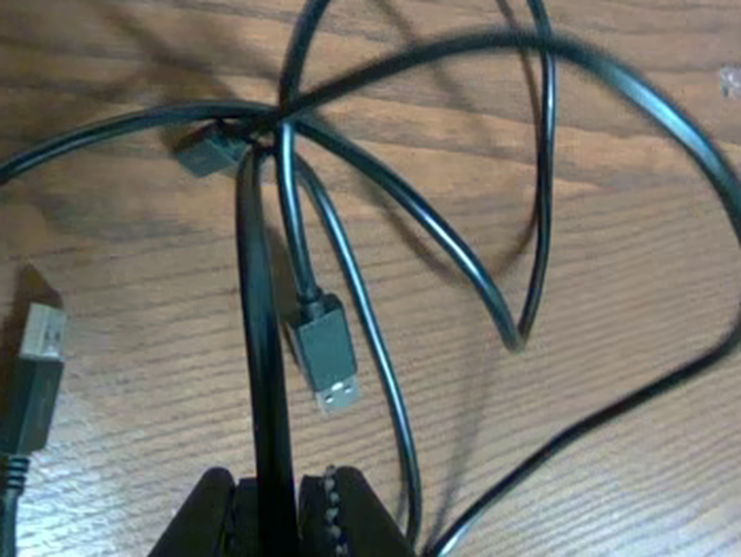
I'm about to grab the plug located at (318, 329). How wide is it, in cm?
roughly 1.7 cm

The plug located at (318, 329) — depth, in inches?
roughly 7.6 in

